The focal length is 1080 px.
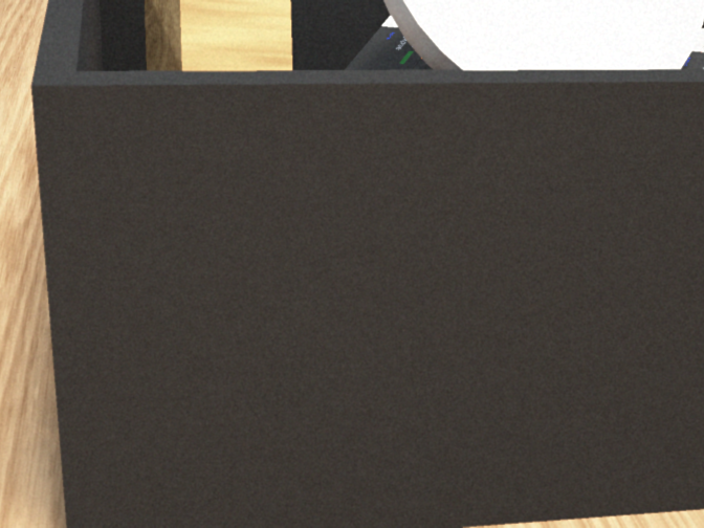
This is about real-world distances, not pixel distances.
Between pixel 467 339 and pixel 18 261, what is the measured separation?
0.282 metres

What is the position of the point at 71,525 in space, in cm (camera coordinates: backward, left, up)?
(-36.1, 9.5, -8.8)

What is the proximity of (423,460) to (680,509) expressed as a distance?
10.8 centimetres

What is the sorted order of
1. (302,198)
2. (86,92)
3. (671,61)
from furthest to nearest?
(671,61) > (302,198) > (86,92)

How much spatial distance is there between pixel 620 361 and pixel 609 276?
3.6 centimetres

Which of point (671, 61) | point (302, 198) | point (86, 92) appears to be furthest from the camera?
point (671, 61)

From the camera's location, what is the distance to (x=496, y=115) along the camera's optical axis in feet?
1.038

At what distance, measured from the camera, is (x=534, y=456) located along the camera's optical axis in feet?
1.262

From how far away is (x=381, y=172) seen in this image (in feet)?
1.045

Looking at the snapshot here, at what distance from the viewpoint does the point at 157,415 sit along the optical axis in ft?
1.134

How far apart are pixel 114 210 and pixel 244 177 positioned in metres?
0.039

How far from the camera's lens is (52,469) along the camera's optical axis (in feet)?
1.333

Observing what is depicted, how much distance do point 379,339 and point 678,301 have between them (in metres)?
0.101

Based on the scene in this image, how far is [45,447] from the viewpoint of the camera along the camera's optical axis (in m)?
0.417

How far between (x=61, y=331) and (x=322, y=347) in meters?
0.082

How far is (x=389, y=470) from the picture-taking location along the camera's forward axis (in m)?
0.375

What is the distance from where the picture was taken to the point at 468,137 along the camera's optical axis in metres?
0.318

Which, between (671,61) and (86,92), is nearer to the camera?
(86,92)

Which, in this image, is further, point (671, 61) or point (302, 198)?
point (671, 61)

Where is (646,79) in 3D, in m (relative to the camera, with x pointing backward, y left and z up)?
(-0.323, -0.087, 0.055)

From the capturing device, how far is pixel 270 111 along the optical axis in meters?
0.302

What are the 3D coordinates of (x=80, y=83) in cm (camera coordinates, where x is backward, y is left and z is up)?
(-29.0, 7.4, 4.9)
